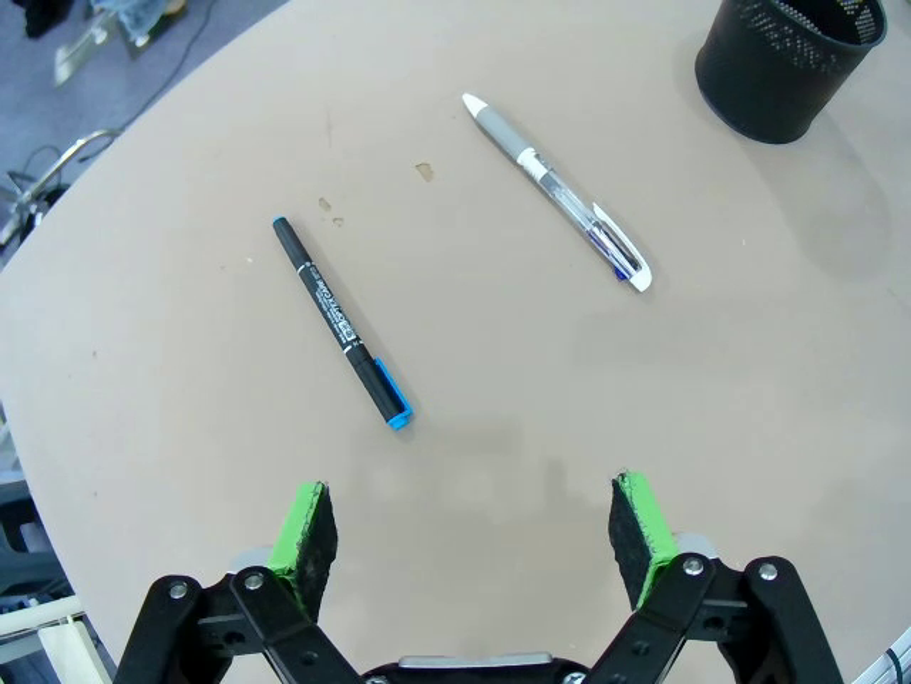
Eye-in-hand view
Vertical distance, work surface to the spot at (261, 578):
0.159 m
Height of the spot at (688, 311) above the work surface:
0.000 m
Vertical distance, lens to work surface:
0.249 m
